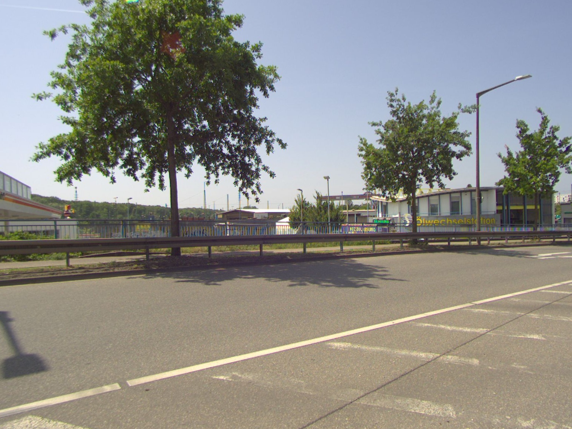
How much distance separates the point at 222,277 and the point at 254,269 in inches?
56.9

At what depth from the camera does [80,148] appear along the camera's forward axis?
1046cm

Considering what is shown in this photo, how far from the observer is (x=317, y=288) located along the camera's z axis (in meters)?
7.76

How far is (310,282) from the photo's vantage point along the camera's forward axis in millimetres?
8345

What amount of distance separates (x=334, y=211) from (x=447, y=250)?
27609 mm

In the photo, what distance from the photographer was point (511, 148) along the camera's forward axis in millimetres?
26130

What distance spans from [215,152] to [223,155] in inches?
13.8

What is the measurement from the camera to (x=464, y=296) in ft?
24.2

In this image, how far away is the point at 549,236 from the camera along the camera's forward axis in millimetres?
26775

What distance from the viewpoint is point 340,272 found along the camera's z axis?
996 centimetres

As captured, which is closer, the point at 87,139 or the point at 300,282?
the point at 300,282

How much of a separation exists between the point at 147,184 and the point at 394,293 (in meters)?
9.93

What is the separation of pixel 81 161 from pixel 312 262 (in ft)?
25.2

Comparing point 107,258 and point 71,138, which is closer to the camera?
point 71,138

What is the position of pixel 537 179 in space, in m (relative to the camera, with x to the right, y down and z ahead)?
(16.61, -2.18, 25.17)

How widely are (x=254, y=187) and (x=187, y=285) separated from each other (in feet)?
21.6

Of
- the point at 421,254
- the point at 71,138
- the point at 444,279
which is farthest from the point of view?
the point at 421,254

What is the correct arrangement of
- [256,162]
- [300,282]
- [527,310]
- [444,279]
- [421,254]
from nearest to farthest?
[527,310] < [300,282] < [444,279] < [256,162] < [421,254]

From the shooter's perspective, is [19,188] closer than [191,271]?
No

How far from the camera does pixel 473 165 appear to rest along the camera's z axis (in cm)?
2173

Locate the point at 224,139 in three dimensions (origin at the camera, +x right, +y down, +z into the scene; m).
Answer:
(-2.24, -2.61, 13.30)

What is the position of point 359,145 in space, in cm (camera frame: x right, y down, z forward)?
(361, -325, 1834)

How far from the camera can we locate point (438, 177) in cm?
1999
